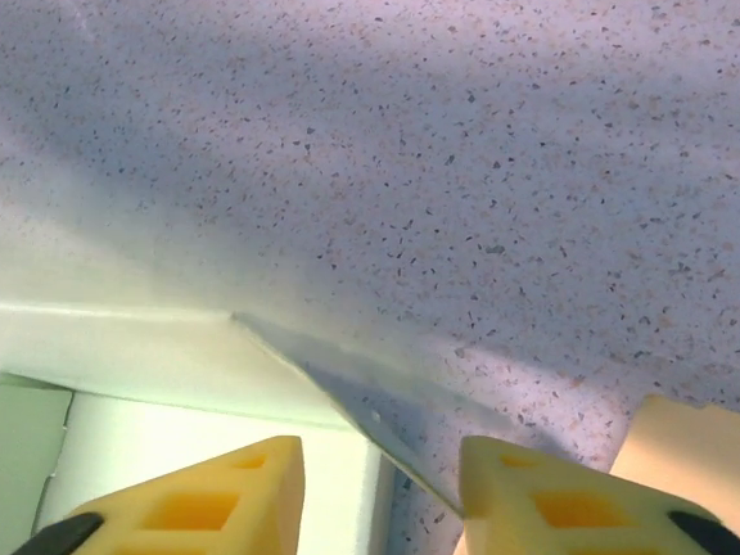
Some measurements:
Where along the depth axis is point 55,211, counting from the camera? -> 10.9 in
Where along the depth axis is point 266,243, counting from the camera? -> 9.2 in
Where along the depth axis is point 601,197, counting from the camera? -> 7.8 in
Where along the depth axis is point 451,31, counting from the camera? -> 9.5 in
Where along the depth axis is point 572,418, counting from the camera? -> 7.1 in
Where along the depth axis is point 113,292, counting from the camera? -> 9.8 in
